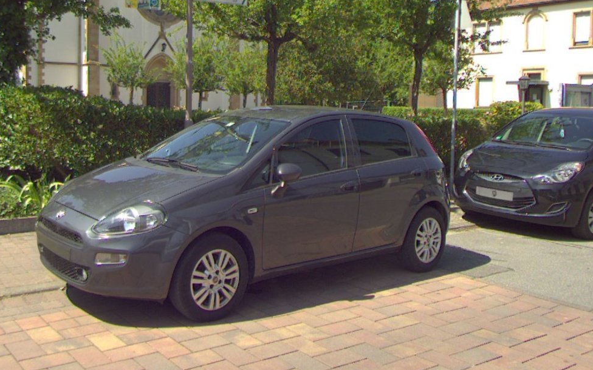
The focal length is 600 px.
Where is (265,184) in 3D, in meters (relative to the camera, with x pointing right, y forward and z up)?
(-0.25, 4.58, 0.01)

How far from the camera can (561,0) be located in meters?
36.5

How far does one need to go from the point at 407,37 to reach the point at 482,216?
4.19m

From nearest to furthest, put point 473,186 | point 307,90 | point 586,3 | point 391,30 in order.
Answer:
point 473,186 → point 391,30 → point 307,90 → point 586,3

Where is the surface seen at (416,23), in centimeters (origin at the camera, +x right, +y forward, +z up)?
(224, 1145, 293)

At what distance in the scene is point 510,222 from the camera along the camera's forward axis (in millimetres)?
8672

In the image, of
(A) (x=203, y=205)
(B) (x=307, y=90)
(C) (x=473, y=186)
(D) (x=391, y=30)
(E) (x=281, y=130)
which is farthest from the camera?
(B) (x=307, y=90)

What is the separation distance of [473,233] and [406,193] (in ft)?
8.04

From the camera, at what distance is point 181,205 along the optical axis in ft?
13.3

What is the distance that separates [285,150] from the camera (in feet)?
19.9

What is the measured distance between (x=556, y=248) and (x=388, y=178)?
2.77 meters

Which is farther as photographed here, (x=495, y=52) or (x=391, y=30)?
(x=495, y=52)

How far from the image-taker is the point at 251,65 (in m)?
22.6

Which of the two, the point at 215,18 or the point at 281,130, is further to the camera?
the point at 215,18

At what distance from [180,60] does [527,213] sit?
88.9 feet

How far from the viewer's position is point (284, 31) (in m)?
9.21

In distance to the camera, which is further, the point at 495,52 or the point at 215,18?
the point at 495,52

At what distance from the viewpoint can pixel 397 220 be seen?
5628mm

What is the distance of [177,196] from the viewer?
4.09 metres

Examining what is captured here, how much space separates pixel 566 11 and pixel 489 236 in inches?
1305

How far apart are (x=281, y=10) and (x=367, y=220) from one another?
15.4ft

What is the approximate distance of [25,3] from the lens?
19.1ft

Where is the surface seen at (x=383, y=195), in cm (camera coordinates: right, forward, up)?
(73, 538, -7)
